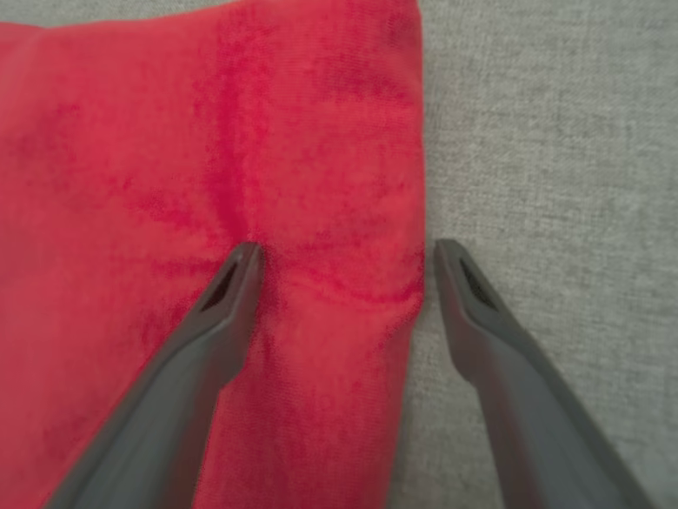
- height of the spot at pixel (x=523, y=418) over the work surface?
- around 1.1 in
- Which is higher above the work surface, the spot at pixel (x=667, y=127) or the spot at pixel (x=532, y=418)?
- the spot at pixel (x=532, y=418)
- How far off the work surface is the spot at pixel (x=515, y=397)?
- around 1.0 in
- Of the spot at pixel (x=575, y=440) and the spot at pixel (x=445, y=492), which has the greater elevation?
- the spot at pixel (x=575, y=440)
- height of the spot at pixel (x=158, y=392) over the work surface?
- around 1.6 in
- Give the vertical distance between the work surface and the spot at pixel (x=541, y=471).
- around 1.2 in
